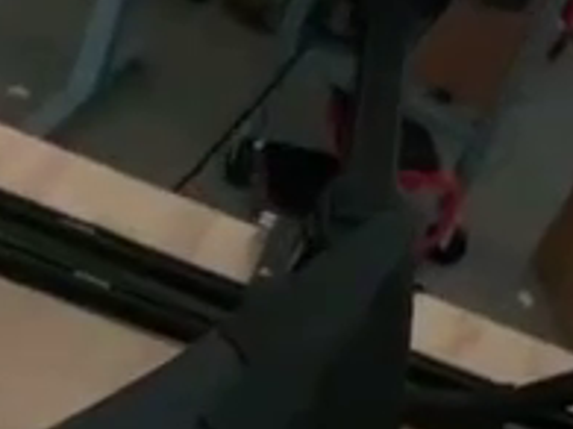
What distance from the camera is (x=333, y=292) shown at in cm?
8.6

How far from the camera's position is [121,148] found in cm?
255.4

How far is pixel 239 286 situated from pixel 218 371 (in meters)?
0.751

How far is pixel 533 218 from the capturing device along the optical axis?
9.915 ft

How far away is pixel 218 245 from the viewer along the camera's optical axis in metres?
0.890

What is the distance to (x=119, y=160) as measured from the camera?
251.4cm

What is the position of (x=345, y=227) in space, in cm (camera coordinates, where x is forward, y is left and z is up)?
(69.9, -4.4, -0.9)

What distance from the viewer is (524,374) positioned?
88.9 cm

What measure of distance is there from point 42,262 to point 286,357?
72.5 centimetres

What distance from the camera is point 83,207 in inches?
34.25

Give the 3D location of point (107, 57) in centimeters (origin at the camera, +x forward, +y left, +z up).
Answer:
(256.4, 44.5, 40.9)

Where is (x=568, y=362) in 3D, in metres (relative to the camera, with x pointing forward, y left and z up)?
(0.938, -0.281, -0.150)

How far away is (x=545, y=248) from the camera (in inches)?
109.81

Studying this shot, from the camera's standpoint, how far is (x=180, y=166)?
2.581 m
